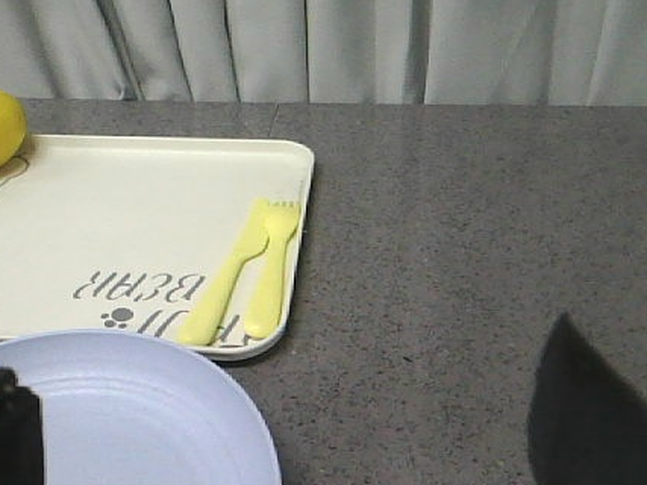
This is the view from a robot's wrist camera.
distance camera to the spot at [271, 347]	44.5 cm.
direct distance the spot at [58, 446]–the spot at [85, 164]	30.7 cm.
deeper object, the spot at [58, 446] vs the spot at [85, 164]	The spot at [85, 164].
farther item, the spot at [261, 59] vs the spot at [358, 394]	The spot at [261, 59].
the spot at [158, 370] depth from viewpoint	39.9 cm.
